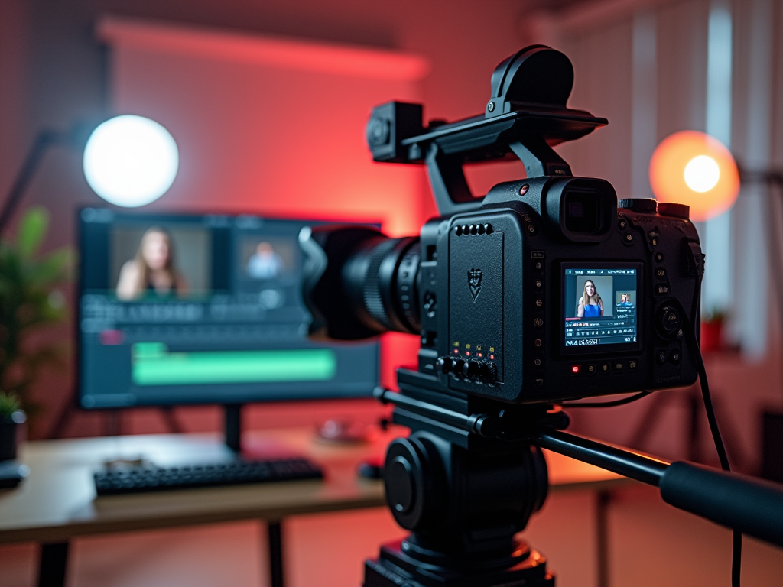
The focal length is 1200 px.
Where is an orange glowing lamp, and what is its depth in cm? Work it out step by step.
Location: (694, 173)
Opposite edges: (657, 147), (734, 202)
Apparent size = √((734 - 657)² + (202 - 147)²) = 95 px
Real size ≈ 27.4 cm
Distance = focal length × real size / apparent size = 1200 × 27.4 / 95 = 346.1 cm
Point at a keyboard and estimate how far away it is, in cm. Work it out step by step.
Location: (203, 476)
Opposite edges: (96, 482), (319, 468)
Apparent size = √((319 - 96)² + (482 - 468)²) = 223 px
Real size ≈ 40.1 cm
Distance = focal length × real size / apparent size = 1200 × 40.1 / 223 = 215.8 cm
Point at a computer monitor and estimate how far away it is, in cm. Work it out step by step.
Location: (202, 314)
Opposite edges: (79, 281), (378, 361)
Apparent size = √((378 - 79)² + (361 - 281)²) = 310 px
Real size ≈ 61.5 cm
Distance = focal length × real size / apparent size = 1200 × 61.5 / 310 = 238.1 cm
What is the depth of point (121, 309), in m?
2.334
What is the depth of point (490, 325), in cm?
148.7
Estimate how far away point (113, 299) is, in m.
2.334
